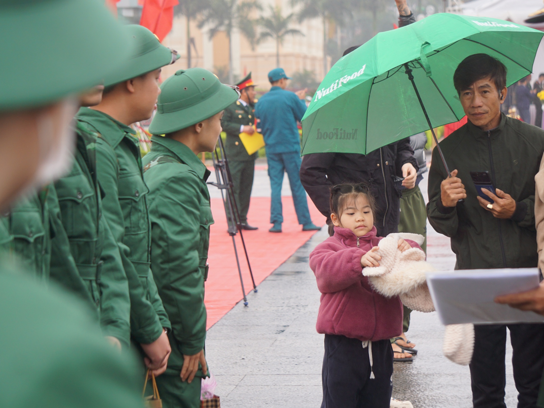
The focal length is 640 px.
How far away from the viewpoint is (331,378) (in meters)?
3.27

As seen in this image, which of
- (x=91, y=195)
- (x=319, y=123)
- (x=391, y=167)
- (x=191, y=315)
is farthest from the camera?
(x=391, y=167)

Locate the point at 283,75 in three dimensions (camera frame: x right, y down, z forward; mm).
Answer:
(210, -2346, 11705)

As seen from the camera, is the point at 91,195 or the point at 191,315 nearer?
the point at 91,195

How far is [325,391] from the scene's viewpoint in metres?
3.40

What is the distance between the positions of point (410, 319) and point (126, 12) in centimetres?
666

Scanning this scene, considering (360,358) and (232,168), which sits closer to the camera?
(360,358)

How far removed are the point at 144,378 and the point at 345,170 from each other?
222cm

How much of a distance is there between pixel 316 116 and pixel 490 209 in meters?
1.19

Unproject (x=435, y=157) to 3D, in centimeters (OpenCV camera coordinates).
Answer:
(90, -26, 347)

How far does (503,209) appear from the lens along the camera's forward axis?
317 centimetres

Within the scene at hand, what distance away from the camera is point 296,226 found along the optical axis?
36.8 ft

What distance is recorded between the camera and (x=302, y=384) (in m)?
4.49

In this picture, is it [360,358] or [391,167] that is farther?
[391,167]

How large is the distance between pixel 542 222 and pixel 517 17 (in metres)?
12.7

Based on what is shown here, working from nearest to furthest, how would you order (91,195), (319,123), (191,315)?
(91,195) → (191,315) → (319,123)

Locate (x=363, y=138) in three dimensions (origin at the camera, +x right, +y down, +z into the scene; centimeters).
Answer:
(56, -40, 388)

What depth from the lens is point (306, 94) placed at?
2443 cm

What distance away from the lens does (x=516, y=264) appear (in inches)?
130

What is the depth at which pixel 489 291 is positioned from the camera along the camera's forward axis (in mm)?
2074

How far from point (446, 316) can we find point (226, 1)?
72179mm

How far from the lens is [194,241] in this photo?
2854mm

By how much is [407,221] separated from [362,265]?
6.88ft
